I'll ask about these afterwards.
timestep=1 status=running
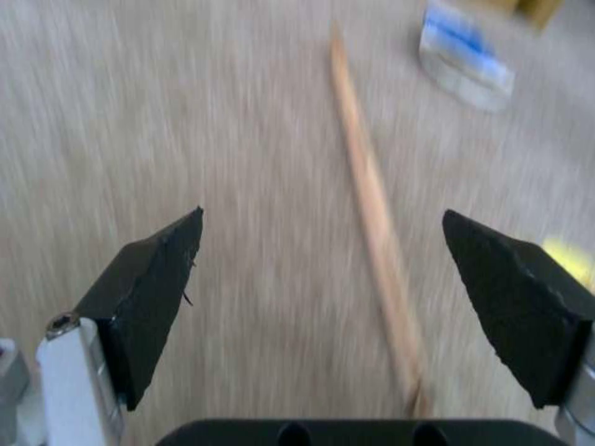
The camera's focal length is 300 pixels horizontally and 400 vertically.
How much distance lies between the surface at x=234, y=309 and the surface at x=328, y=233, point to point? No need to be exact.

Going straight from the surface at x=234, y=309 to the surface at x=328, y=233 covers 9 cm.

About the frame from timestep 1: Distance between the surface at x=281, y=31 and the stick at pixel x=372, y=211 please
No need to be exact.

The vector from the surface at x=281, y=31 to the stick at pixel x=372, y=211 has a length of 22 cm.

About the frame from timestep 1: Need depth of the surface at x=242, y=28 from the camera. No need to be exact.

Seen from the camera, the surface at x=242, y=28 lies at a depth of 34 cm.

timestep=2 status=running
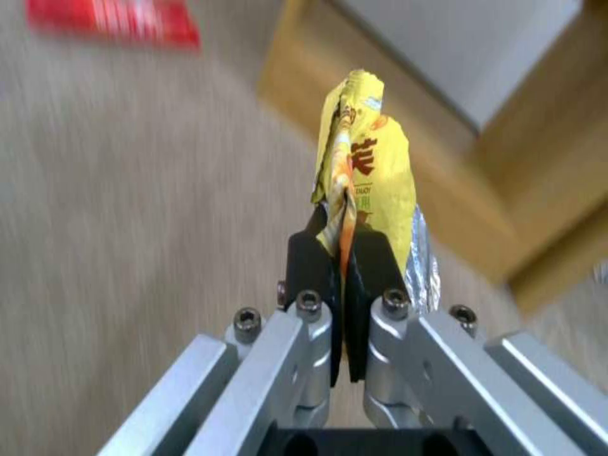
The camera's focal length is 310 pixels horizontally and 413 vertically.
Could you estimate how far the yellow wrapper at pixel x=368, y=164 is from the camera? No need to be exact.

Relative to the camera, the yellow wrapper at pixel x=368, y=164 sits at a depth of 14 cm.

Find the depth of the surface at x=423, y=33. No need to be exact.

The surface at x=423, y=33 is at a depth of 106 cm.

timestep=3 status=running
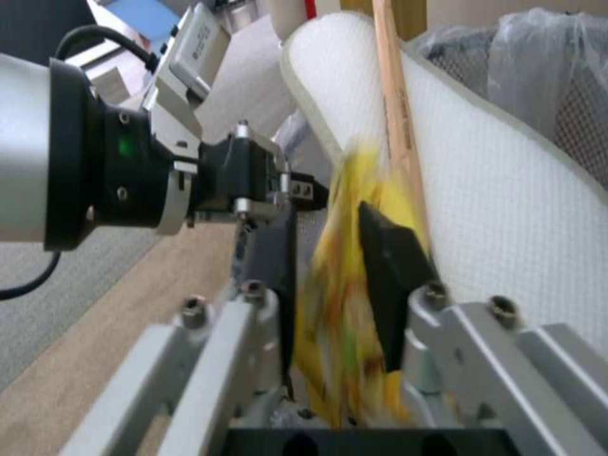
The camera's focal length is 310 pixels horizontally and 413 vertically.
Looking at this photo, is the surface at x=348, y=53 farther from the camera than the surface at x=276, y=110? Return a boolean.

false

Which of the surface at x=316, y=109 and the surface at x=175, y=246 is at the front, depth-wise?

The nearer to the camera, of the surface at x=316, y=109 and the surface at x=175, y=246, is the surface at x=316, y=109.

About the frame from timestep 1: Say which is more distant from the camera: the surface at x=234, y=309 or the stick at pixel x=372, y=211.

Between the surface at x=234, y=309 and the stick at pixel x=372, y=211, the object deeper in the scene is the stick at pixel x=372, y=211.

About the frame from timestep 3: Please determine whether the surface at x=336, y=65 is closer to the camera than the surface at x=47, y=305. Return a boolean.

true

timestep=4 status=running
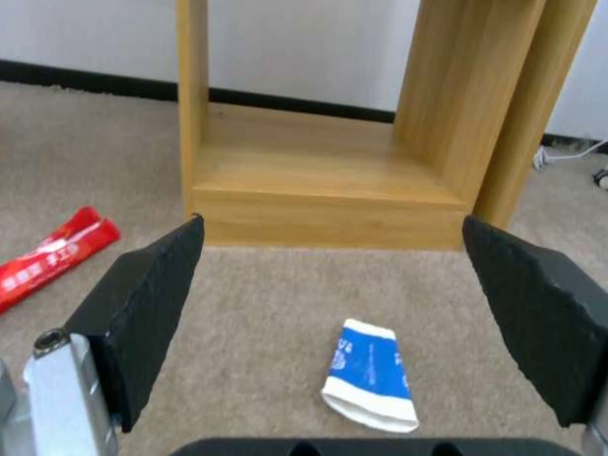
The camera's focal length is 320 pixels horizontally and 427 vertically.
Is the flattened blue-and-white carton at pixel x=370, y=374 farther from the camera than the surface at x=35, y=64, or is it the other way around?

Comparing how far the flattened blue-and-white carton at pixel x=370, y=374 and the surface at x=35, y=64 are from the camera, the farther is the surface at x=35, y=64.

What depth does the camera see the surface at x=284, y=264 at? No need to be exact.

Relative to the camera, the surface at x=284, y=264 sits at a depth of 62 cm.

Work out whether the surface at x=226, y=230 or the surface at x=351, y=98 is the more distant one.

Given the surface at x=226, y=230 and the surface at x=351, y=98, the farther one from the lens is the surface at x=351, y=98.

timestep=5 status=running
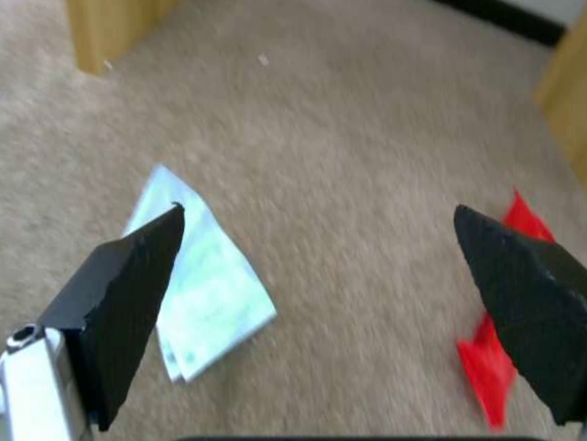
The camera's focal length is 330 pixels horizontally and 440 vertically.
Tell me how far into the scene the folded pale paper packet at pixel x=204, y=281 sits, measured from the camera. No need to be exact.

From where the picture was taken, the folded pale paper packet at pixel x=204, y=281 is about 27 cm away.

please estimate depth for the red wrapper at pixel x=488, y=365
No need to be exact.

The distance from the camera to the red wrapper at pixel x=488, y=365 is 26 cm.

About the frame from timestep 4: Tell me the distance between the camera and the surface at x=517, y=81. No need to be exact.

From the look of it, the surface at x=517, y=81 is 59 cm from the camera.

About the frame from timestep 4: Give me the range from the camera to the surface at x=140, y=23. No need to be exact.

The surface at x=140, y=23 appears at a camera distance of 103 cm.

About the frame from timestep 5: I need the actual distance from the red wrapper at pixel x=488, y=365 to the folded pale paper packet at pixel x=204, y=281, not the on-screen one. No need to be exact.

The segment joining the red wrapper at pixel x=488, y=365 and the folded pale paper packet at pixel x=204, y=281 has a length of 23 cm.

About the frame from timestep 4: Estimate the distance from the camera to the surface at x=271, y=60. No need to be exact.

The camera sees the surface at x=271, y=60 at a depth of 113 cm.

